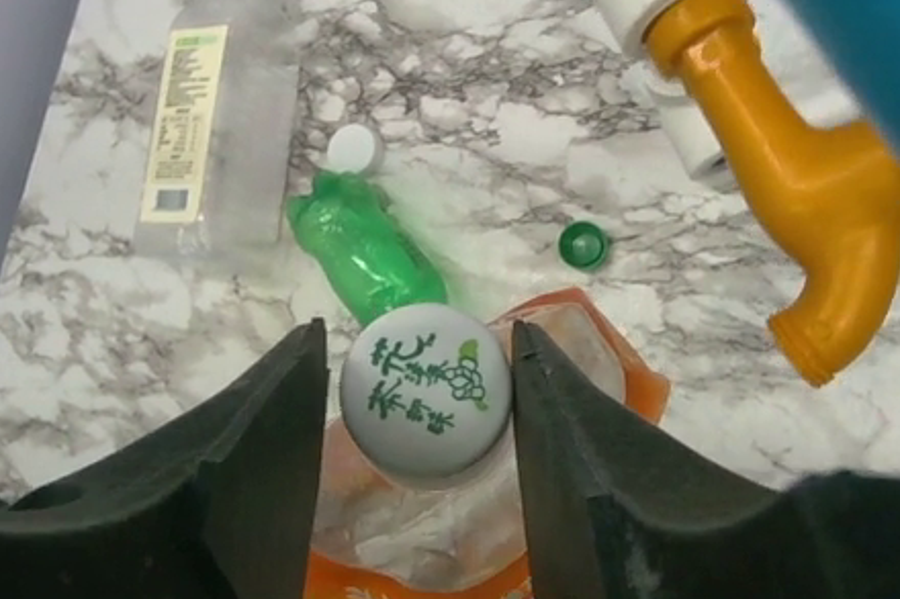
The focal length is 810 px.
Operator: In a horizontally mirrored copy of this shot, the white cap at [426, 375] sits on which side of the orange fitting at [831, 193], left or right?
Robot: right
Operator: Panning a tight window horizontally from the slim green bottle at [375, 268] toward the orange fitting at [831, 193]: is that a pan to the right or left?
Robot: right
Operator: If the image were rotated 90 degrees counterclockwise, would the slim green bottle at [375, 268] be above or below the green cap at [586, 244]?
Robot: below
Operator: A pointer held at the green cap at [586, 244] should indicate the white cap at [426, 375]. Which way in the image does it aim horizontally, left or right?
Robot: left
